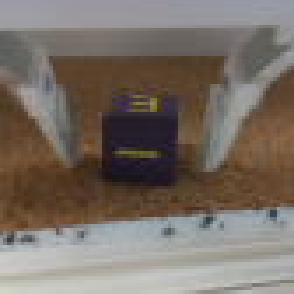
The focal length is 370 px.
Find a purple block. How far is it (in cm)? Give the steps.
Location: (141, 131)
Opposite edges: (103, 140), (176, 140)
Apparent size = 176 - 103 = 73 px
Real size ~ 3.3 cm
Depth = focal length * real size / apparent size = 370 * 3.3 / 73 = 16.7 cm
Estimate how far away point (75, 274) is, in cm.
14.1
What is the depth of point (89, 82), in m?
0.336
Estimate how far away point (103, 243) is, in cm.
15.6
